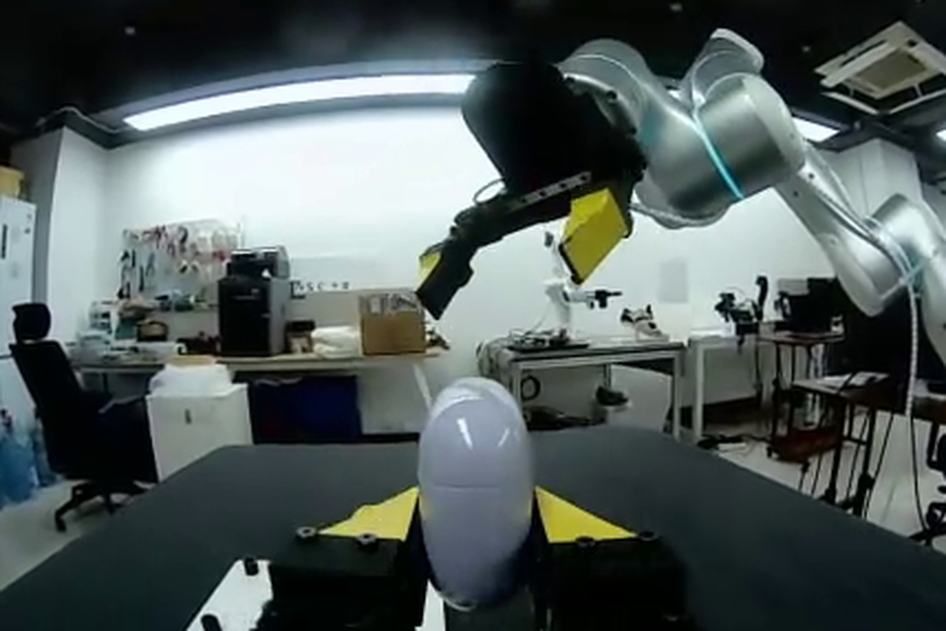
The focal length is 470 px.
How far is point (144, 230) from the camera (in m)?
2.865
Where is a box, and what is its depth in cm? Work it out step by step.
Location: (391, 314)
Edges: (389, 289), (394, 353)
Size in pixels = sqrt((394 - 389)^2 + (353 - 289)^2) = 64 px
Physical size ≈ 34.1 cm
Distance from the camera = focal length * physical size / size in pixels = 470 * 34.1 / 64 = 250.4 cm
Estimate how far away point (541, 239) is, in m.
3.092
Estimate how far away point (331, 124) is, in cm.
305.6
